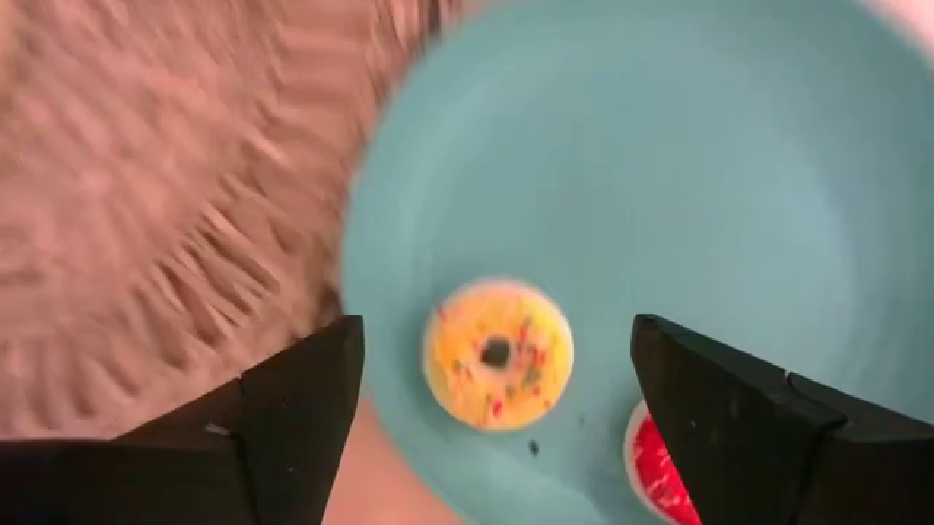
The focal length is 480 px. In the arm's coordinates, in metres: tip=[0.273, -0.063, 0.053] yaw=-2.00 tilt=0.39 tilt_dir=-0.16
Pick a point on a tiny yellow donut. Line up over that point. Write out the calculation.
Tiny yellow donut: pixel (498, 362)
Where the gripper would land: (511, 320)
Error right in the image ≈ -0.005 m
Error up in the image ≈ -0.014 m
Image right, in the arm's axes = (cos(yaw), sin(yaw)) = (cos(-2.00), sin(-2.00)) = (-0.416, -0.909)
Image up, in the arm's axes = (-sin(yaw), cos(yaw)) = (0.909, -0.416)
Move = error right × image right + error up × image up = -0.005 × (-0.416, -0.909) + (-0.014) × (0.909, -0.416) = (-0.011, 0.010) m
Goal = tip + move = (0.273, -0.063) + (-0.011, 0.010) = (0.262, -0.053) m
Length of the move = √((-0.011)² + 0.010²) = 0.015 m
Lined up before the move (within 0.02 m)? 0.015 < 0.02, so yes
